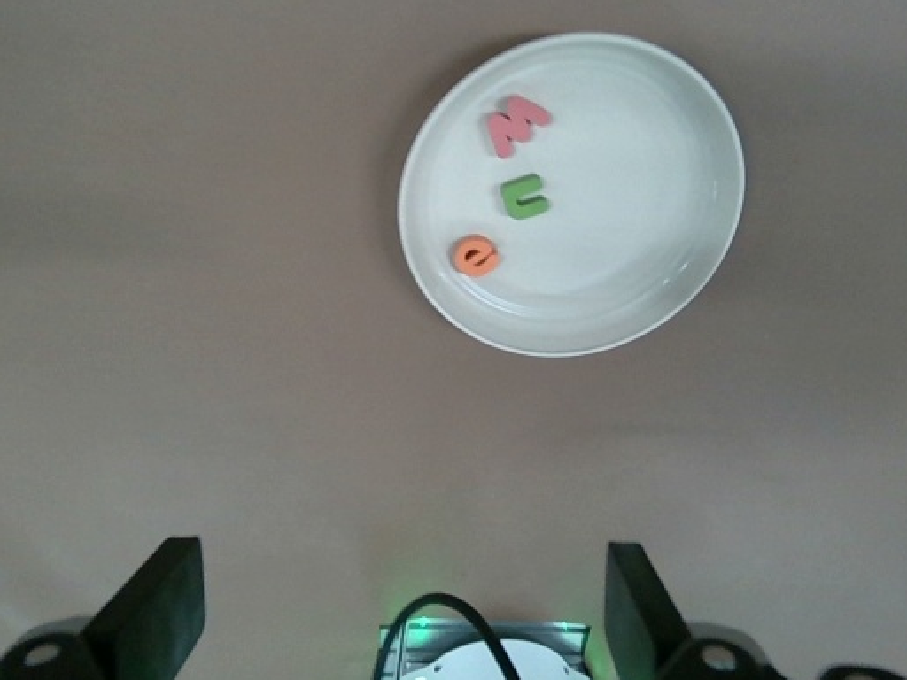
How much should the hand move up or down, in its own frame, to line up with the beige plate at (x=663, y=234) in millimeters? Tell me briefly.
74 mm up.

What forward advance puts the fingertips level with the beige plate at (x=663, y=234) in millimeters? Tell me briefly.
Approximately 267 mm.

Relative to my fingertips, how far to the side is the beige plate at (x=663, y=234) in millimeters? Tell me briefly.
About 141 mm right, I think.

